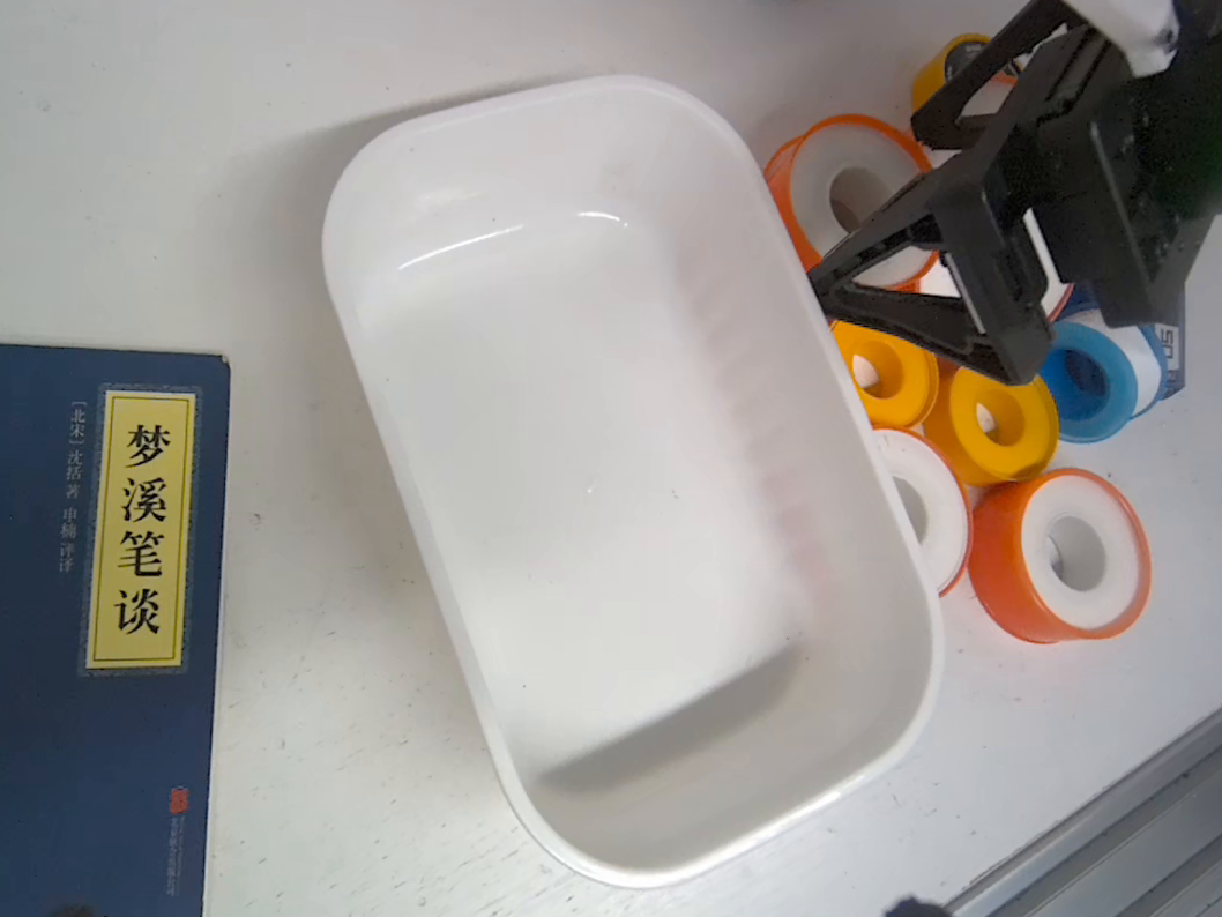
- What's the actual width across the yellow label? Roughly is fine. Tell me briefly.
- About 30 millimeters, judging by the image.
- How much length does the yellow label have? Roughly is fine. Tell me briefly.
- 91 millimeters, roughly.
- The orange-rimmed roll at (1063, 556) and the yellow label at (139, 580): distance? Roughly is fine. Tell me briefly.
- Somewhere around 383 millimeters.
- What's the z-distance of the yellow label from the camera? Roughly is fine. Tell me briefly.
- Looks like 267 millimeters.
